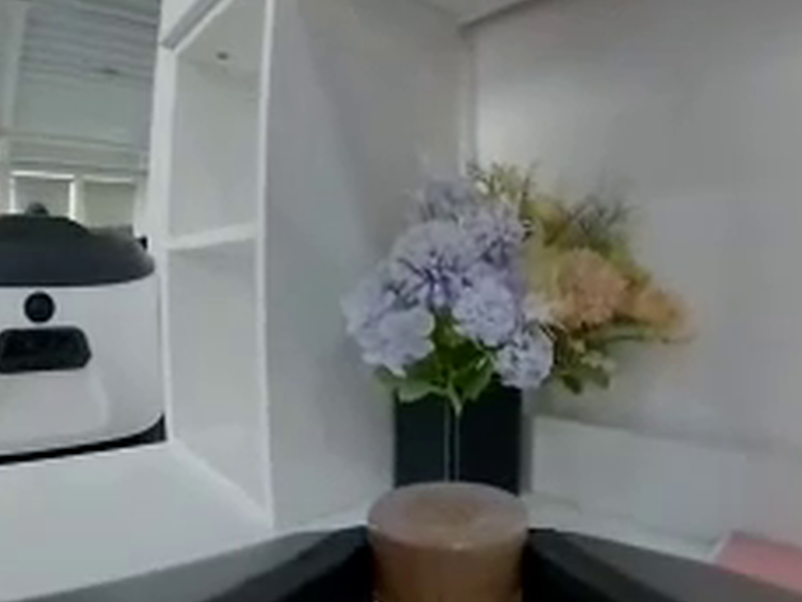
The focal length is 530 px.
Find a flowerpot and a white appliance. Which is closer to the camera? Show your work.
Flowerpot: pixel (485, 439), depth ≈ 56.5 cm
White appliance: pixel (26, 323), depth ≈ 89.0 cm
Comparison: 56.5 < 89.0
Closer: flowerpot
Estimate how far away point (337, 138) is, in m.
0.544
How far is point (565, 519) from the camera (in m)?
0.609
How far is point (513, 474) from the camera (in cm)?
61.1
